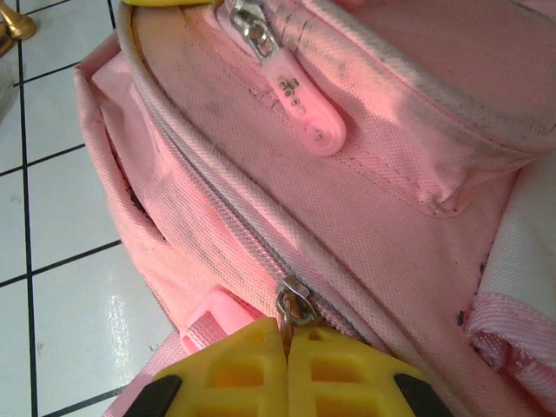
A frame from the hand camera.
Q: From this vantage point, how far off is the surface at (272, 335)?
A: That's 8.0 cm.
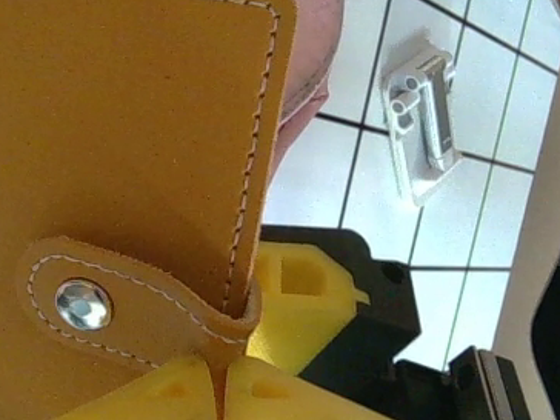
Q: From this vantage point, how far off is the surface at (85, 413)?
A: That's 7.2 cm.
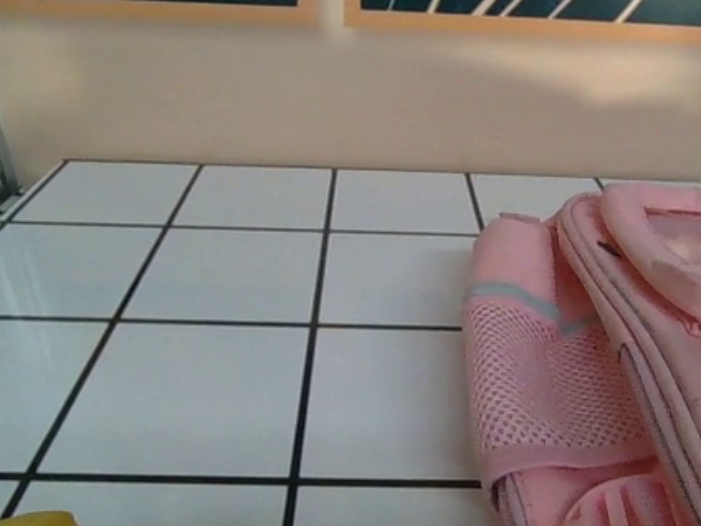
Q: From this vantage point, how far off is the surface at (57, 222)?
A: That's 42.2 cm.
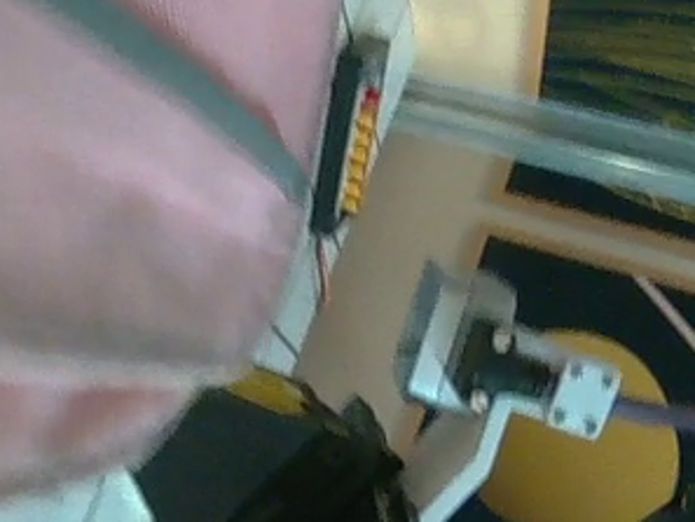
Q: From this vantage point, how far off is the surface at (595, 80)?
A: That's 81.5 cm.
